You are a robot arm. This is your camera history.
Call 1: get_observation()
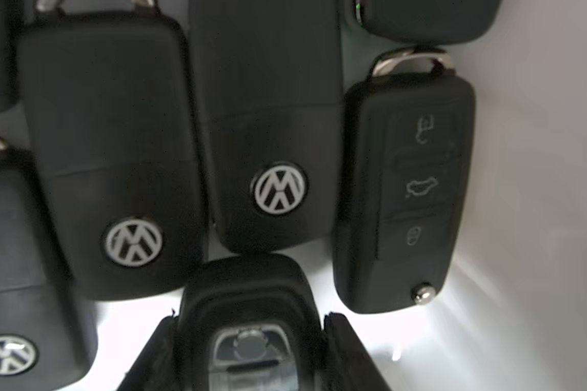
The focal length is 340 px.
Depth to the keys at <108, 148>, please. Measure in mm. 68 mm
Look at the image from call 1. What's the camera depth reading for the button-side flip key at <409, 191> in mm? 83 mm
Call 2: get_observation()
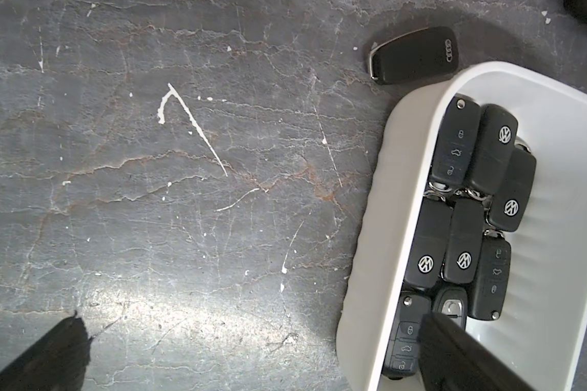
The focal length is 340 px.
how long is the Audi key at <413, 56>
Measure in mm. 68 mm
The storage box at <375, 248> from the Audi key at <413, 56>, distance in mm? 131 mm
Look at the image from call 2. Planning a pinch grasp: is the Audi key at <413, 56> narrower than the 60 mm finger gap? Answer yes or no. yes
